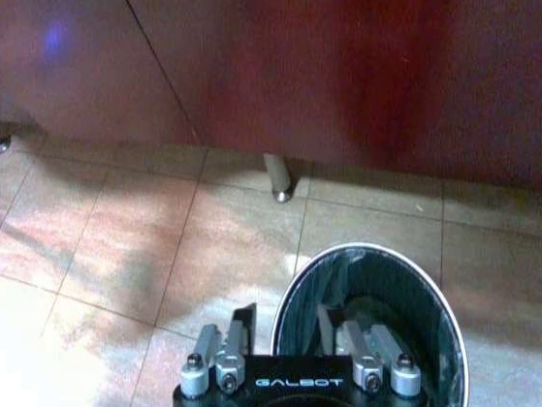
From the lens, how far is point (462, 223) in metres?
0.683

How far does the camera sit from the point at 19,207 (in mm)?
987

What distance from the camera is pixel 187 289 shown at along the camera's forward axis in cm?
76.3

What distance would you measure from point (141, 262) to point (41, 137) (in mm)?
595

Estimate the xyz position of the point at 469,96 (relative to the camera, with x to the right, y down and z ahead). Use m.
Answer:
(0.255, -0.103, 0.405)

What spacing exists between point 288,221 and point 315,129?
0.279 metres

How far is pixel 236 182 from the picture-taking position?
85.3 cm

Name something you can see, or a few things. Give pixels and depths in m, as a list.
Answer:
- trash bin [415,297]: 0.436 m

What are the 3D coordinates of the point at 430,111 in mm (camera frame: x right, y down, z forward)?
(222, -96, 440)

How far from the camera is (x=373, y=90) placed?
44.0cm

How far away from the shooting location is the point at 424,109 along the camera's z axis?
44.1cm

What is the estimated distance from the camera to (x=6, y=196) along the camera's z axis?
40.11 inches

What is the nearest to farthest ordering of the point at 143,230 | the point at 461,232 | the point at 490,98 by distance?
the point at 490,98 < the point at 461,232 < the point at 143,230

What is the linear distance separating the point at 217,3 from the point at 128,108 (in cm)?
30.8

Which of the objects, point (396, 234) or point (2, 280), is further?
point (2, 280)

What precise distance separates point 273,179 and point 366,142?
0.286 m

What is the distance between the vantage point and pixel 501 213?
673 millimetres

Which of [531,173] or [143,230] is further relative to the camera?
[143,230]
